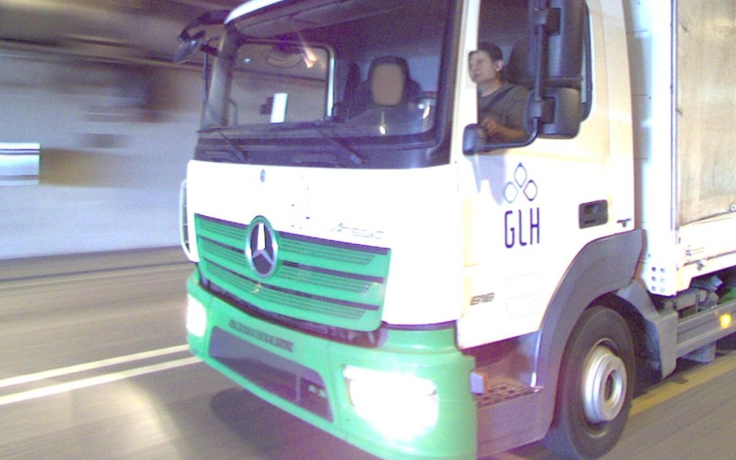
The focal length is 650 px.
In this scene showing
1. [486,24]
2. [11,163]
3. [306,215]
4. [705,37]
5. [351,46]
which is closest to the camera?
[486,24]

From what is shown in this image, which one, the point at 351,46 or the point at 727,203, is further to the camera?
the point at 351,46

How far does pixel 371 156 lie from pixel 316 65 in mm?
2024

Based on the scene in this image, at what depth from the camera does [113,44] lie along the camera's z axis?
9.21m

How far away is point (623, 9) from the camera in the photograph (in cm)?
344

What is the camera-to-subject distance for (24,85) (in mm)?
8620

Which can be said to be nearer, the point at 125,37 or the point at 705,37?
the point at 705,37

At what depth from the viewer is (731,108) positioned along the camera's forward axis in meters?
3.94

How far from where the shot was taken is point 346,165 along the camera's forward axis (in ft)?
10.5

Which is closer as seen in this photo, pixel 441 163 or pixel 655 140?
pixel 441 163

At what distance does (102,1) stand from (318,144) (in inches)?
259

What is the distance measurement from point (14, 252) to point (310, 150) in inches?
275

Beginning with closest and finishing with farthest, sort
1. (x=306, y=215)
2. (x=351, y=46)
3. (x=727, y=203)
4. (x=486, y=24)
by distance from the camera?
(x=486, y=24), (x=306, y=215), (x=727, y=203), (x=351, y=46)

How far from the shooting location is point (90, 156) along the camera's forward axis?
30.5 ft

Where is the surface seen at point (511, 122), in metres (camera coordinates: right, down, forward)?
(0.70, -0.51, 3.23)

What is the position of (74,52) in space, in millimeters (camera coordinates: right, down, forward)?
(-4019, -2327, 8486)

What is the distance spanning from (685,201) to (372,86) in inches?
88.4

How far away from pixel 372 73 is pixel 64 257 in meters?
5.80

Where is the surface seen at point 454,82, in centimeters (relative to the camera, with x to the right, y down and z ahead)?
(61, -100, 456)

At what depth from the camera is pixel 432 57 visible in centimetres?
468

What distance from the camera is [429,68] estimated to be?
4.74 m

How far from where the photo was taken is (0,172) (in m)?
8.51

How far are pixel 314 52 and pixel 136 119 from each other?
19.1ft
